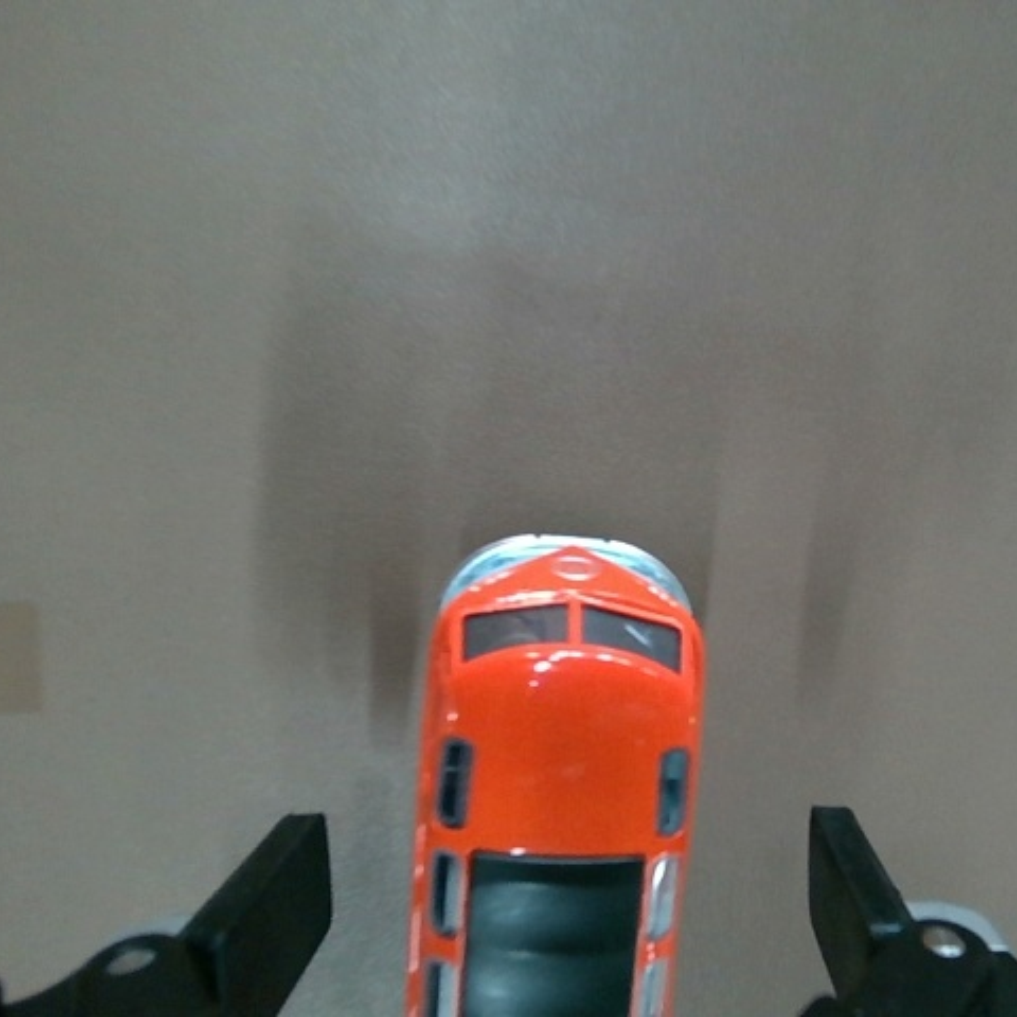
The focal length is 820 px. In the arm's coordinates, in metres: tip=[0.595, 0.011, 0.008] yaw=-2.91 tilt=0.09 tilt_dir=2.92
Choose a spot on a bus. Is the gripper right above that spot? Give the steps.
Bus: at (560, 740)
Spot straight below the gripper: (573, 828)
Gap right in the image ≈ -0.002 m
Gap up in the image ≈ 0.033 m
Image right, in the arm's axes = (cos(yaw), sin(yaw)) = (cos(-2.91), sin(-2.91)) = (-0.973, -0.230)
Image up, in the arm's axes = (-sin(yaw), cos(yaw)) = (0.230, -0.973)
Move = gap right × image right + gap up × image up = -0.002 × (-0.973, -0.230) + 0.033 × (0.230, -0.973) = (0.010, -0.032) m
New position = tip + move = (0.595, 0.011) + (0.010, -0.032) = (0.605, -0.021) m
Length of the move = √(0.010² + (-0.032)²) = 0.034 m
Lined up (within 0.02 m)? 0.034 ≥ 0.02, so no
